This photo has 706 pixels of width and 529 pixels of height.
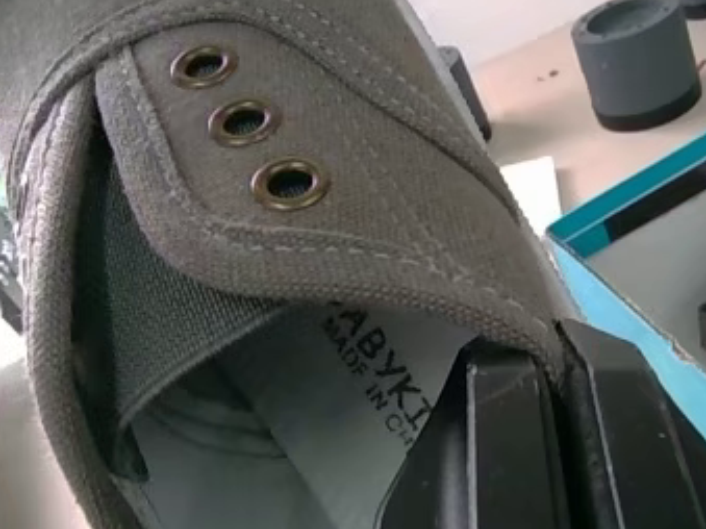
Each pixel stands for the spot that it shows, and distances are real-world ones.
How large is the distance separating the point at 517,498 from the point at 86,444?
0.157 ft

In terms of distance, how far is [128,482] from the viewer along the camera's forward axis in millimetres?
106

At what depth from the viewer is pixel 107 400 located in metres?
0.090

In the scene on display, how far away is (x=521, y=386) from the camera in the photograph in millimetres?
75

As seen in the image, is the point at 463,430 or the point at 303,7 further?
the point at 303,7

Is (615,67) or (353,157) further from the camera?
(615,67)

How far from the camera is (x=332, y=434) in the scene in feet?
0.359

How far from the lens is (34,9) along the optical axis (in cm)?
11.4

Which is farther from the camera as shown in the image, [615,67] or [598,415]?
[615,67]

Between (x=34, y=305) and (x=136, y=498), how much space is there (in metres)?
0.032

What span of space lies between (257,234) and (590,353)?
0.036 meters

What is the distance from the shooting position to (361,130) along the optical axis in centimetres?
9.8

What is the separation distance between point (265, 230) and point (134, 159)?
18 millimetres

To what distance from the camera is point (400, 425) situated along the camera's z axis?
104 millimetres

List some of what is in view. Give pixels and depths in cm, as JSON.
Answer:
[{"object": "raised shoe", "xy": [263, 182], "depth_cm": 8.8}]

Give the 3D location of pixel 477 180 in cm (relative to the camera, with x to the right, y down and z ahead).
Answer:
(1.6, -1.1, 10.4)

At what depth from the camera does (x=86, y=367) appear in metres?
0.093

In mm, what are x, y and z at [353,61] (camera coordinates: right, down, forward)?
(0, -26, 105)
